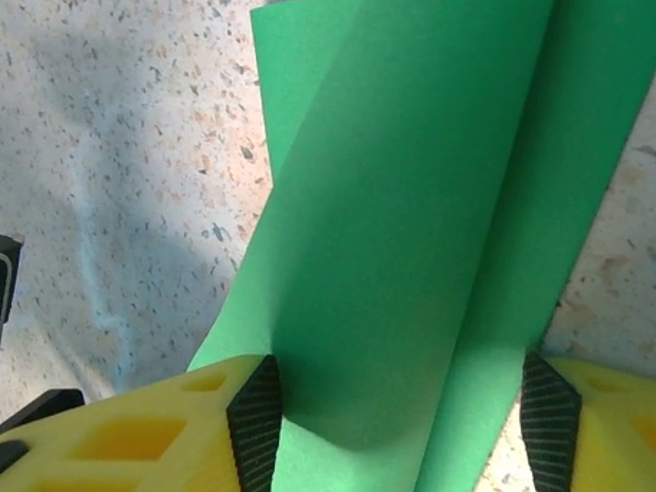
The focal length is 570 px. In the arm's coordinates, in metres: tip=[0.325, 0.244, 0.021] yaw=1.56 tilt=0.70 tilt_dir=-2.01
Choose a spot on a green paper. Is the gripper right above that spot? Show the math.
Green paper: pixel (402, 276)
Going straight down, the gripper lands at: (404, 383)
Error right in the picture ~ 0.004 m
Error up in the picture ~ 0.021 m
Picture right, in the arm's axes = (cos(yaw), sin(yaw)) = (cos(1.56), sin(1.56)) = (0.011, 1.000)
Picture up, in the arm's axes = (-sin(yaw), cos(yaw)) = (-1.000, 0.011)
Move = error right * picture right + error up * picture up = 0.004 * (0.011, 1.000) + 0.021 * (-1.000, 0.011) = (-0.021, 0.004) m
Target = tip + move = (0.325, 0.244) + (-0.021, 0.004) = (0.304, 0.248) m
Distance to move = sqrt((-0.021)**2 + 0.004**2) = 0.021 m
Lined up (within 0.02 m)? 0.021 >= 0.02, so no
